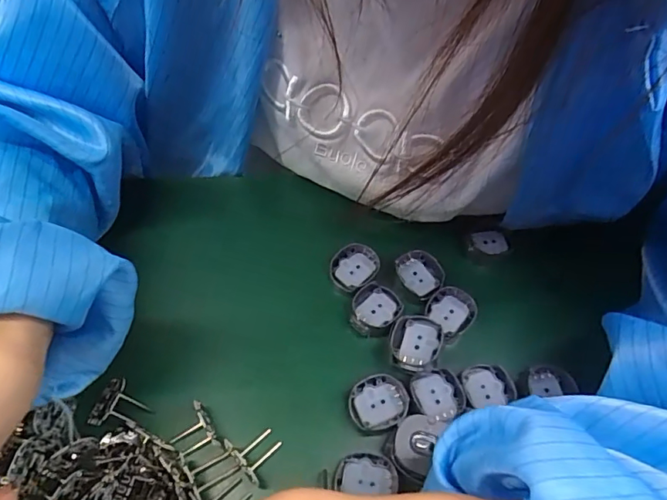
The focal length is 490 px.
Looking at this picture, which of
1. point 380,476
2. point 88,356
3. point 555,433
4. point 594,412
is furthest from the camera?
point 380,476

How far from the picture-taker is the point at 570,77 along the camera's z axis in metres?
0.177

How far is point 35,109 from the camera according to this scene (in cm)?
24.5

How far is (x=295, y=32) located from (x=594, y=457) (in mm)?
205

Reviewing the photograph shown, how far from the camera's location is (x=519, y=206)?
0.250 meters

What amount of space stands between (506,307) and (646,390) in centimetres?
9.7

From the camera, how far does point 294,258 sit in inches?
12.64

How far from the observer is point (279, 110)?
269mm

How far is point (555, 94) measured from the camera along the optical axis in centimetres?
18.5

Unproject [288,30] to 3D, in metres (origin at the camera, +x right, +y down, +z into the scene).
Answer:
(-0.021, -0.103, 0.230)

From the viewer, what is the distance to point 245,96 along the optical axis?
0.260m

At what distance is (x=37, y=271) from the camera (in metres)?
0.161

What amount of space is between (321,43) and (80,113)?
0.126 m

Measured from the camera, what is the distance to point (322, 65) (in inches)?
9.49

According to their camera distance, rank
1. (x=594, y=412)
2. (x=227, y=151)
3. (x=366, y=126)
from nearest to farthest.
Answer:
(x=594, y=412) → (x=366, y=126) → (x=227, y=151)

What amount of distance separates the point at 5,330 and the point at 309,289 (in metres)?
0.182

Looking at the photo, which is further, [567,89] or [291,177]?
[291,177]

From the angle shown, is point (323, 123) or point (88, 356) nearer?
point (88, 356)

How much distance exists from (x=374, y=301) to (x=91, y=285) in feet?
0.484

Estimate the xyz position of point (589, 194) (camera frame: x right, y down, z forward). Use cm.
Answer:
(11.6, -2.5, 22.5)

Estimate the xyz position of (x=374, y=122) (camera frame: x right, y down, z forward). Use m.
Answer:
(0.021, -0.065, 0.250)

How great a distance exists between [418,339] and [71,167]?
8.01 inches

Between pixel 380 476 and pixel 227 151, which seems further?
pixel 227 151
